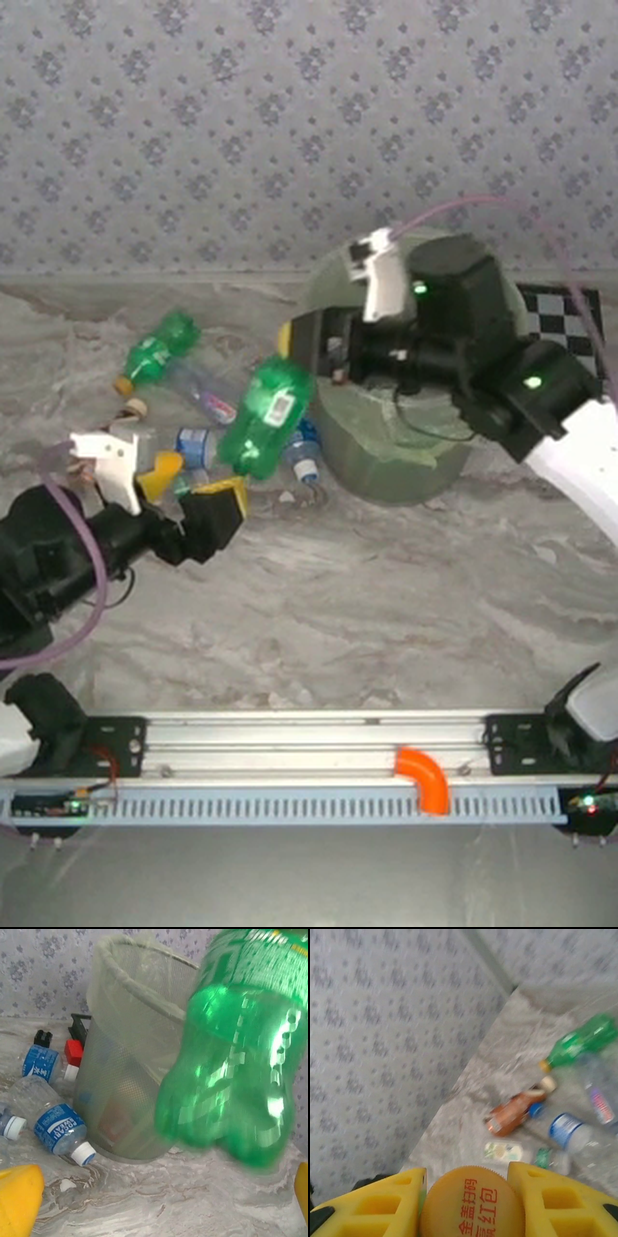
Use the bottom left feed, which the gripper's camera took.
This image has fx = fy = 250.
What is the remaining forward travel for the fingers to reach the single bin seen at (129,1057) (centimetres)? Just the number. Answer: 20.7
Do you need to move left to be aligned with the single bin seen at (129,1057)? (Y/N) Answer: Y
